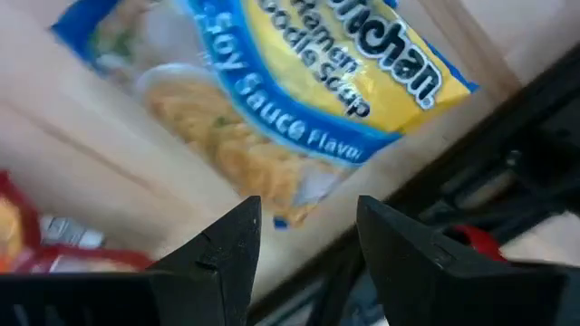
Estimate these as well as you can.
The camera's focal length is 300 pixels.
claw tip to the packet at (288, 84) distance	48 mm
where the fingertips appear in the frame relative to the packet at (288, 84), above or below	below
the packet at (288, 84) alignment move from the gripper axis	11 mm to the left and 45 mm up
